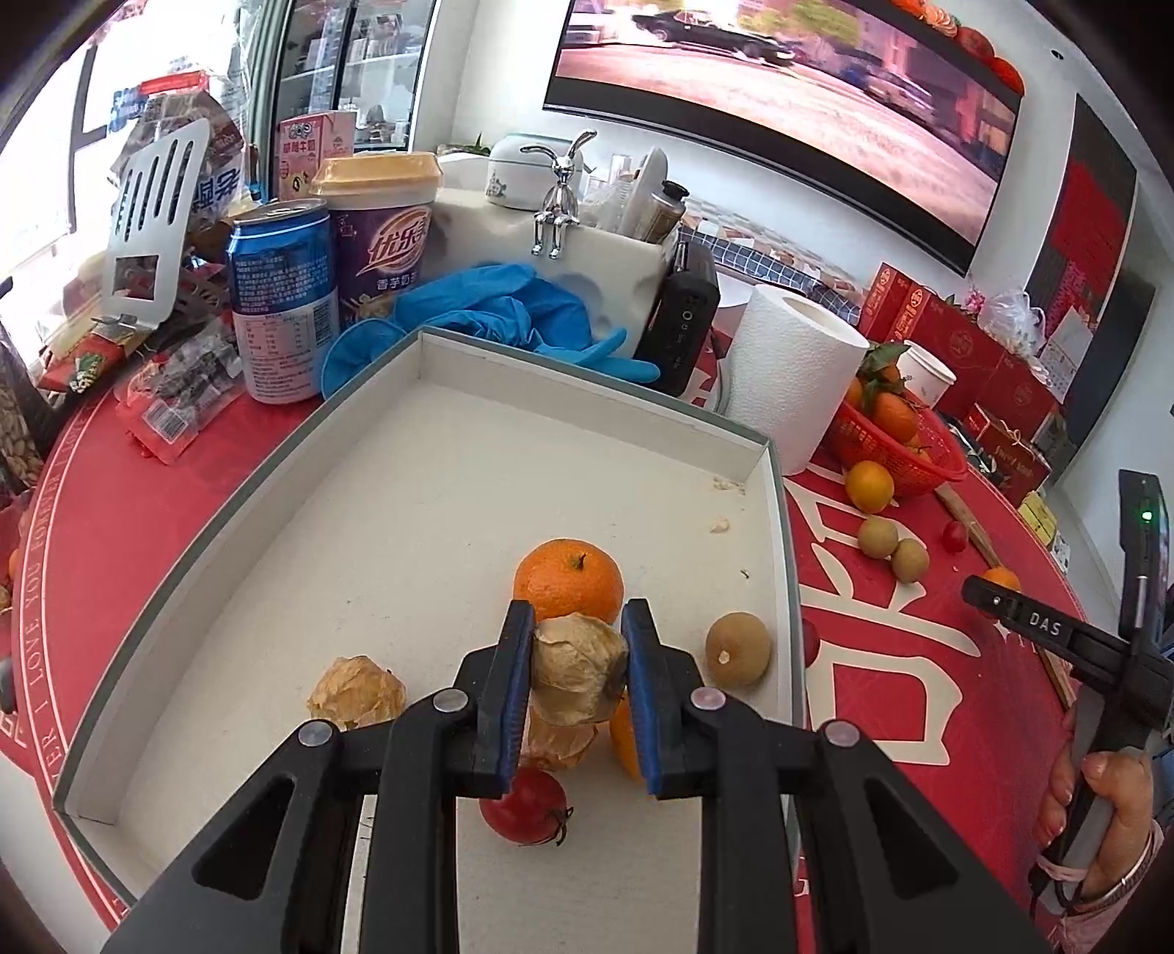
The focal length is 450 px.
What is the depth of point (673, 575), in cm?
19.2
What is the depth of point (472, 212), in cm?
24.0
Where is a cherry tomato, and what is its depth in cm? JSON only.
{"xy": [527, 805], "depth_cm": 9.7}
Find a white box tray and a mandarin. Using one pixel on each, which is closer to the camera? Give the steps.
White box tray: pixel (440, 410), depth ≈ 23.6 cm
Mandarin: pixel (569, 580), depth ≈ 14.1 cm
Depths: 14.1 < 23.6
Answer: mandarin
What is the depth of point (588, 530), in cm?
19.9
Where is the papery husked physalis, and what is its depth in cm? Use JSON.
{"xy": [577, 663], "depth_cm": 9.6}
